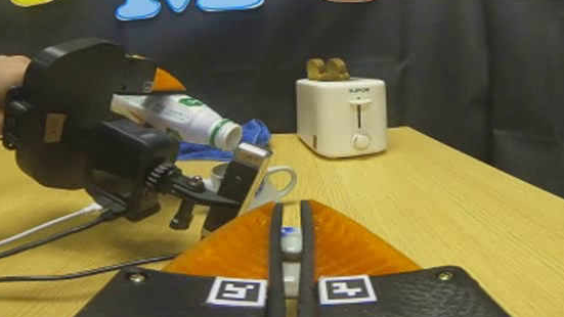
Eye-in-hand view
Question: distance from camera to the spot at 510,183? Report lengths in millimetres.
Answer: 329 mm.

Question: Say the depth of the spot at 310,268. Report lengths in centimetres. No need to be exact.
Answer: 9 cm.

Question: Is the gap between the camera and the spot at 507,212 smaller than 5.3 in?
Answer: No.

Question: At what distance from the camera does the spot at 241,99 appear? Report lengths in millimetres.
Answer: 684 mm.

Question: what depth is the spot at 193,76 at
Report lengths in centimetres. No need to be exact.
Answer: 65 cm.

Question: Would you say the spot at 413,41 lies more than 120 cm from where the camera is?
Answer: No.

